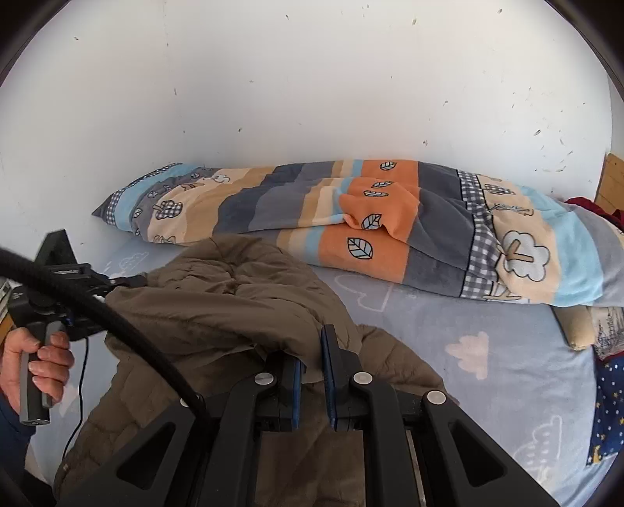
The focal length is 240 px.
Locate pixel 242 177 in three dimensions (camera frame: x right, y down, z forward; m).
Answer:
(-0.231, -0.321, 0.778)

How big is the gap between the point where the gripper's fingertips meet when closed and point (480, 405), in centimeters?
30.9

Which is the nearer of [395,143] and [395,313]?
[395,313]

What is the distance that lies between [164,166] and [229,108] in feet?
1.342

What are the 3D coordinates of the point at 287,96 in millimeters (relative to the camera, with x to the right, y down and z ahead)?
(-75, -611, 688)

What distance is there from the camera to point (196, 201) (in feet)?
1.939

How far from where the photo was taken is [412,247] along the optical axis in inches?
15.60

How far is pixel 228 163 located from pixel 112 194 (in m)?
0.524

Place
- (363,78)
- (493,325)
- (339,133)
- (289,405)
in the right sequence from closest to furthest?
(289,405) → (493,325) → (363,78) → (339,133)

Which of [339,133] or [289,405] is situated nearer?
[289,405]

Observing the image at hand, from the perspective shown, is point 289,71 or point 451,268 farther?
point 289,71

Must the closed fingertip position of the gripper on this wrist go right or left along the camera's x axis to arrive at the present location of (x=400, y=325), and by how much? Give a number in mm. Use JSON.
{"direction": "right", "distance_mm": 153}

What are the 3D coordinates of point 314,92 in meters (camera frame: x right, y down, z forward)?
(0.019, -0.595, 0.650)

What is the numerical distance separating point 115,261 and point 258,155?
2.274ft

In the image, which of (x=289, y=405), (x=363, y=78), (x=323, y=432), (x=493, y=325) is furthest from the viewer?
(x=363, y=78)

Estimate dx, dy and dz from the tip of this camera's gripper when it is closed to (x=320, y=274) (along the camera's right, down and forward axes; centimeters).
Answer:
(2.3, -2.6, 35.7)

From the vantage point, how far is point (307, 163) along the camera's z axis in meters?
0.776

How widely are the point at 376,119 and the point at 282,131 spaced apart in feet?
1.145

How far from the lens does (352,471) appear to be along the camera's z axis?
0.162m

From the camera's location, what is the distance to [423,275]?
0.397 meters

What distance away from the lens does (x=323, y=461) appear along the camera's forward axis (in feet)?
0.541

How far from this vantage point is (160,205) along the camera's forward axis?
1.963 feet

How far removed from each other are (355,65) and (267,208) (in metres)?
0.560

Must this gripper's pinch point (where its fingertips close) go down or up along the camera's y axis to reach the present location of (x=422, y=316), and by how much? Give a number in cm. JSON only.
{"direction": "down", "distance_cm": 4.6}

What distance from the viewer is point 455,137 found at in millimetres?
568

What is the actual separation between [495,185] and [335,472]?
692 mm

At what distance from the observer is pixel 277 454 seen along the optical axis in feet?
0.557
